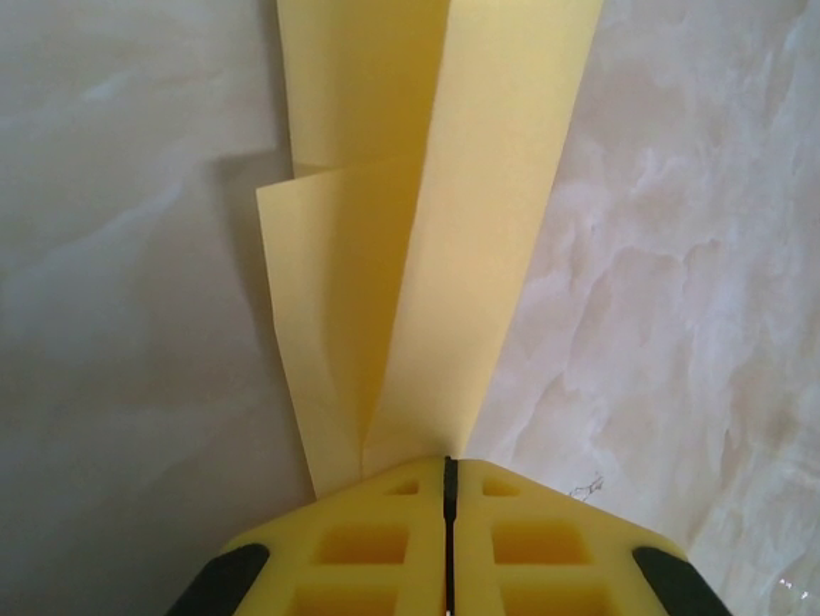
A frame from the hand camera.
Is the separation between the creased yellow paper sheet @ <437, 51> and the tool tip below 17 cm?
yes
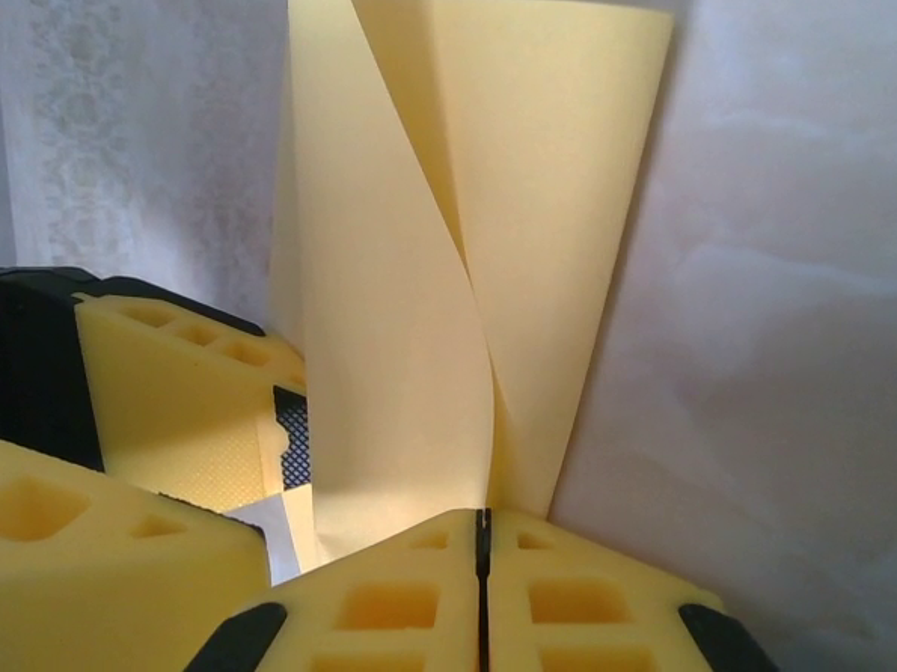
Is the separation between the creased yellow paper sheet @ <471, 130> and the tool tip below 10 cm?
yes
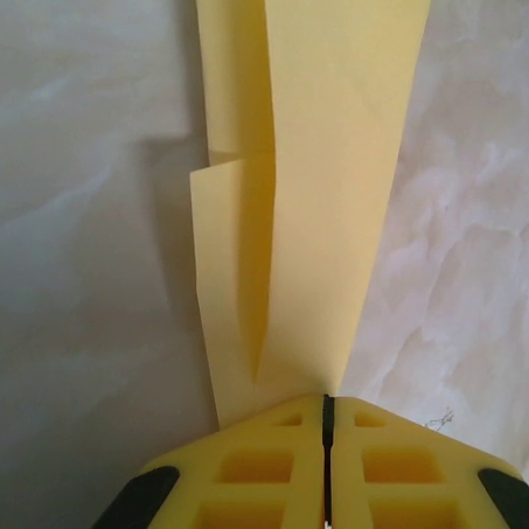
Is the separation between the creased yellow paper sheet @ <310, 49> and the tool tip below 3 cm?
no
